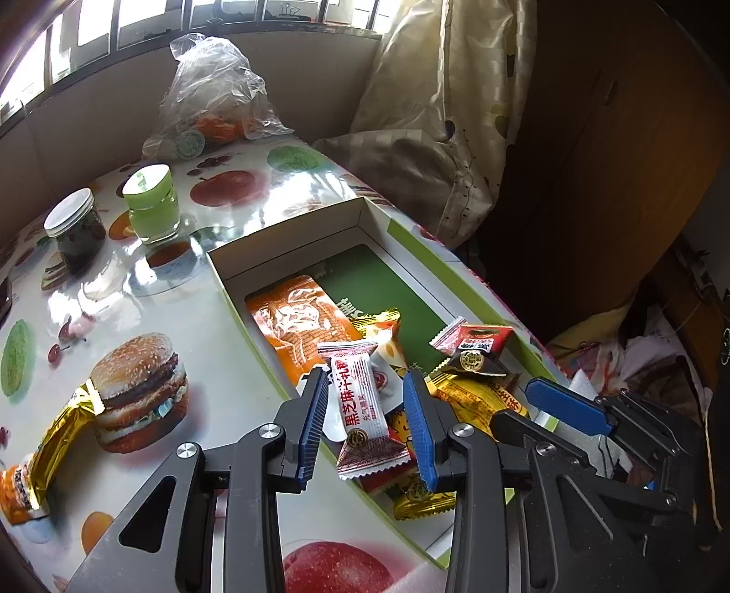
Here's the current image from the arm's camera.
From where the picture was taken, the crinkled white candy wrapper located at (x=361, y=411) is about 4.8 in away.
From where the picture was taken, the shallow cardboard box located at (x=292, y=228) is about 8.5 in away.
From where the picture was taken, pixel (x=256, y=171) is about 12.3 in away.
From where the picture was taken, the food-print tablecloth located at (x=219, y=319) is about 7.3 in away.
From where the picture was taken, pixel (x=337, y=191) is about 11.9 in away.
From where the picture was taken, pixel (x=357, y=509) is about 5.2 in away.
